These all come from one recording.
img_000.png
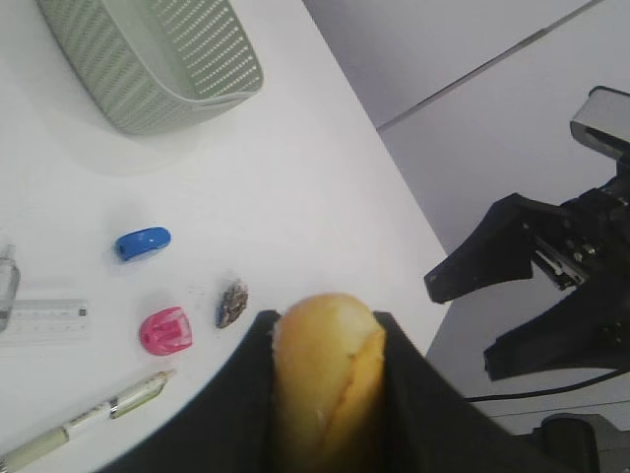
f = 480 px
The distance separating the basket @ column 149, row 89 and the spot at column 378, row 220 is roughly 428 mm.
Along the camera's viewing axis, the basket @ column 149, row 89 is 398 mm out.
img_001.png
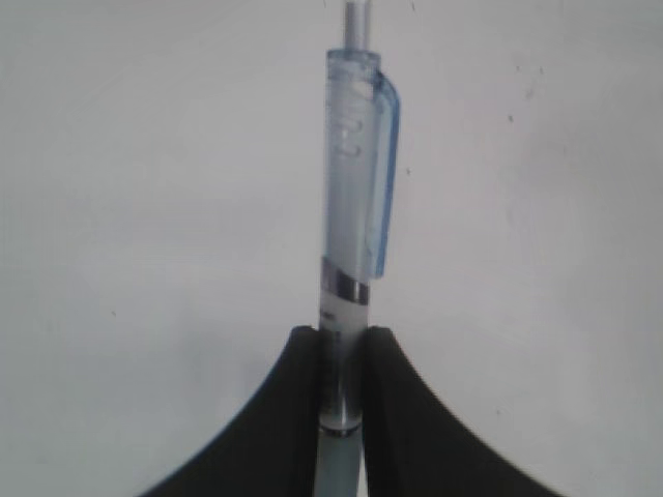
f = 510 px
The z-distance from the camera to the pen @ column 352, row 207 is 106 mm.
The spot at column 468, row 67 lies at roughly 266 mm from the camera.
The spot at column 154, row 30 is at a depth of 238 mm.
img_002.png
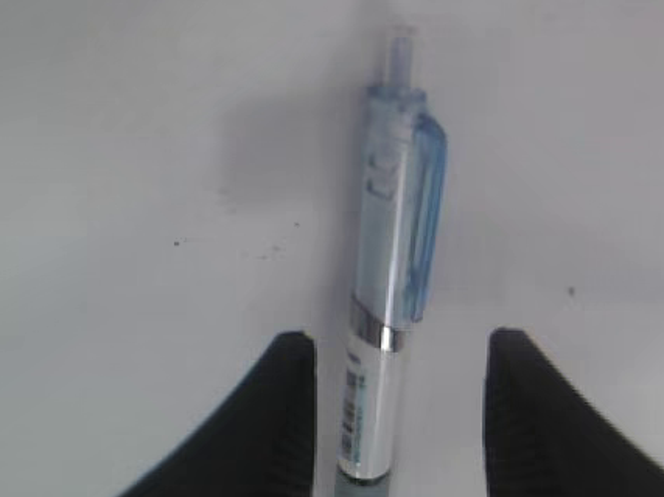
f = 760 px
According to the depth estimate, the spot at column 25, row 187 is 155 mm from the camera.
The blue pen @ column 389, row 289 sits 148 mm from the camera.
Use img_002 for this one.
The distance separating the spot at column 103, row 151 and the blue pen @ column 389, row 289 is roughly 61 mm.
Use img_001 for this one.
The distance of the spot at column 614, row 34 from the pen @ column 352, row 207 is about 254 mm.
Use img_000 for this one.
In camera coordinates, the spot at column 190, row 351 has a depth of 425 mm.
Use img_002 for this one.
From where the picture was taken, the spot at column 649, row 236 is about 146 mm away.
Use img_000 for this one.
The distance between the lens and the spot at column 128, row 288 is 406 mm.
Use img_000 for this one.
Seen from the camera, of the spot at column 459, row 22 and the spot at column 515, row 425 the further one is the spot at column 515, row 425.
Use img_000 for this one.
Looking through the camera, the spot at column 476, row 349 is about 1094 mm away.
